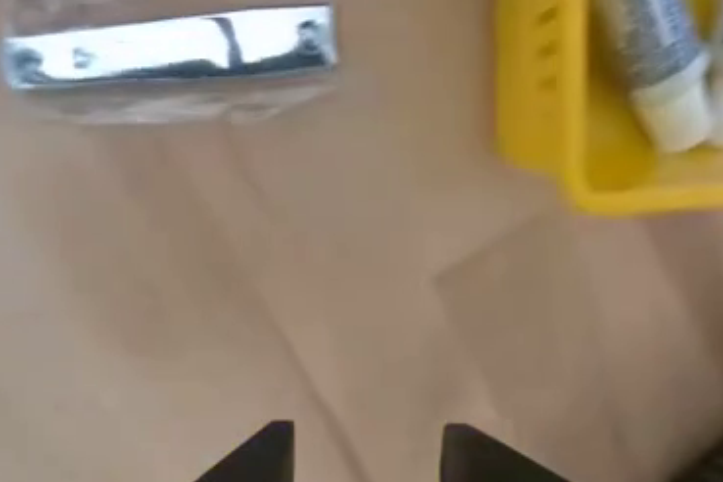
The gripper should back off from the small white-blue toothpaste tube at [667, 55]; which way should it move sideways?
left
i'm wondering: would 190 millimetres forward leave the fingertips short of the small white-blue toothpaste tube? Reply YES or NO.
NO.
